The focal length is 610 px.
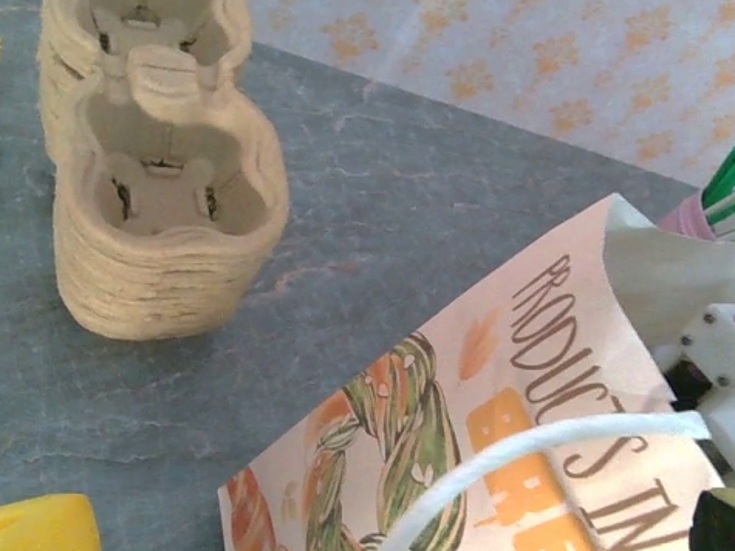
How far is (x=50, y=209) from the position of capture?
1.371ft

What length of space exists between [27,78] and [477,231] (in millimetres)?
401

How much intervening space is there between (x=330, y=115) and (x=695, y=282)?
44.3 centimetres

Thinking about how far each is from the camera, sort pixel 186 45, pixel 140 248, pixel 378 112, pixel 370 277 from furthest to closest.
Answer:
pixel 378 112 → pixel 370 277 → pixel 186 45 → pixel 140 248

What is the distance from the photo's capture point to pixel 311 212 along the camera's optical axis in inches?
20.35

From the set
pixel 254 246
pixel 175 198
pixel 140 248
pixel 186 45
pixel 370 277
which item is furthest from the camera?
pixel 370 277

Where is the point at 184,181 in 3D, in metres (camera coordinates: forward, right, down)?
(0.343, -0.101, -0.052)

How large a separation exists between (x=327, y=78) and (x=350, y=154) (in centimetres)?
10.1

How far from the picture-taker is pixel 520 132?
728 mm

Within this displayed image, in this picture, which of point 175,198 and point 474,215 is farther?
point 474,215

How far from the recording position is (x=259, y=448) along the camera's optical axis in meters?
0.389

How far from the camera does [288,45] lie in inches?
24.23

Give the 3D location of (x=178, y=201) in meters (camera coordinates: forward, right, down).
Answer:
(0.336, -0.103, -0.040)

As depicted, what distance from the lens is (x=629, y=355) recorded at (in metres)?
0.150

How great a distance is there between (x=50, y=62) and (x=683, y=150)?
2.451ft

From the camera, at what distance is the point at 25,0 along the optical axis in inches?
20.04

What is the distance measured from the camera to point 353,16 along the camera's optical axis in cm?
59.7

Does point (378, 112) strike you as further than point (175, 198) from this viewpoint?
Yes

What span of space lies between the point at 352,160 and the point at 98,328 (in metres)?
0.302

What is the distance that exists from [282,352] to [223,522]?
5.11 inches

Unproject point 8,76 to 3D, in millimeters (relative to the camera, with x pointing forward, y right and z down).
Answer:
(461, -267, -148)

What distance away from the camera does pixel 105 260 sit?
281 mm

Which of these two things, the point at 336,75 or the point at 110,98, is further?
the point at 336,75
